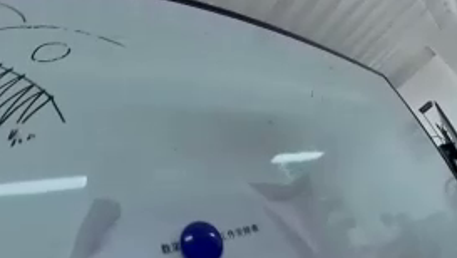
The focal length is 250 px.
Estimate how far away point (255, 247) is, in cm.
17.5
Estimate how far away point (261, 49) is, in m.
0.374
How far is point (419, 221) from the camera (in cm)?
32.2
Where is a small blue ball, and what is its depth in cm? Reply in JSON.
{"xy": [201, 242], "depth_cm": 15.2}
